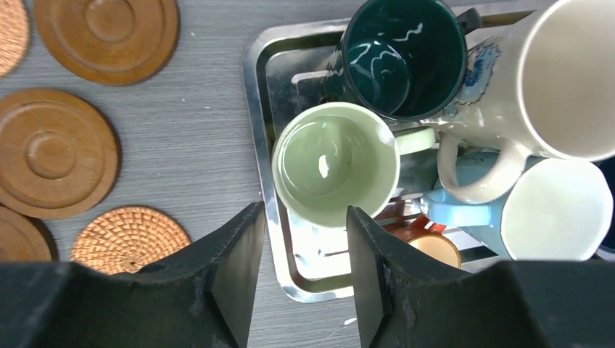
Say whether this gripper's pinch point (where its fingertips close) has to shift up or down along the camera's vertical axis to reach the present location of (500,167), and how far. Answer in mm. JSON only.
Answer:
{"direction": "up", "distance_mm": 21}

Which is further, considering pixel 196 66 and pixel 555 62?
pixel 196 66

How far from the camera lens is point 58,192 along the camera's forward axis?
267 mm

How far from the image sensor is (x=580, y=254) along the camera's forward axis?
21.5cm

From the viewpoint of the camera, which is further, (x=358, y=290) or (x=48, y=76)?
(x=48, y=76)

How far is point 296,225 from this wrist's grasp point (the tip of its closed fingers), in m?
0.158

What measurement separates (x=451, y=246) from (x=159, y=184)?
0.866ft

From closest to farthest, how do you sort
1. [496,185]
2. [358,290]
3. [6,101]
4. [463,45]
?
[358,290] → [496,185] → [463,45] → [6,101]

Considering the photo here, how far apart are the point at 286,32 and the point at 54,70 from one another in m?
0.200

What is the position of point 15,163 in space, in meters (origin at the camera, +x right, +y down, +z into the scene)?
(-0.246, -0.010, 0.260)

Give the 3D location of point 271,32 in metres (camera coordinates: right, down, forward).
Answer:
(-0.033, -0.124, 0.273)

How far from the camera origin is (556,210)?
211mm

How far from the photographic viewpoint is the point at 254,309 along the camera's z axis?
31.1cm

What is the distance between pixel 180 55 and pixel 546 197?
305 millimetres

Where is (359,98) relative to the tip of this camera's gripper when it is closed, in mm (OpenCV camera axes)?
(37, -68, 62)

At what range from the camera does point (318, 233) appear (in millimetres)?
308

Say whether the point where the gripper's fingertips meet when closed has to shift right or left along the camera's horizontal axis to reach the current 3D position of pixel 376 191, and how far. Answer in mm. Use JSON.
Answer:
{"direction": "right", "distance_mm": 53}

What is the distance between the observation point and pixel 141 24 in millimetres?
260

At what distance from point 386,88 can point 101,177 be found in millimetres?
265

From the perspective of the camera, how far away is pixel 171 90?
0.277 metres

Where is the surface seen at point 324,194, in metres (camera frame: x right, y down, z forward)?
(0.014, 0.018, 0.292)

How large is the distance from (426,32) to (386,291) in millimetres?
221

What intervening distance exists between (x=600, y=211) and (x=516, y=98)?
0.120m

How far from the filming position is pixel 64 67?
264 mm

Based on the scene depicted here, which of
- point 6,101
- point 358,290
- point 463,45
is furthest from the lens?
point 6,101

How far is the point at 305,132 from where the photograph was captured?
0.285 meters

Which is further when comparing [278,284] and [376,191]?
[278,284]
